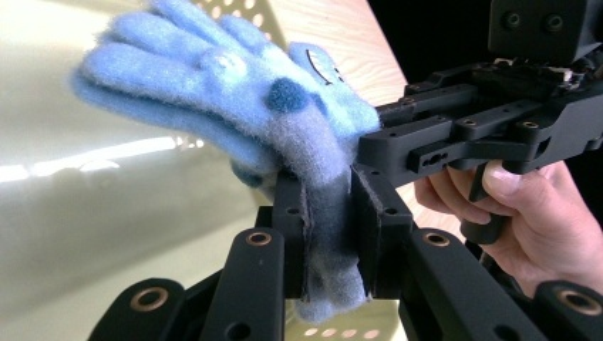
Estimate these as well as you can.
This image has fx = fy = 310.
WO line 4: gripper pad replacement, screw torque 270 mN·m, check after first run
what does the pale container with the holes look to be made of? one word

Plastic

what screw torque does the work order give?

The work order gives a screw torque of 270 mN·m.

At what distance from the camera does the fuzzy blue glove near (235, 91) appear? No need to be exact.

82 mm

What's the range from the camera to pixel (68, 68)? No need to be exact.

175 mm

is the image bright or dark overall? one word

Bright

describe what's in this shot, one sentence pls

Black gripper jaws hold a fuzzy blue item over a pale yellowish container with holes, while a person's hand holds another black gripper on the right.

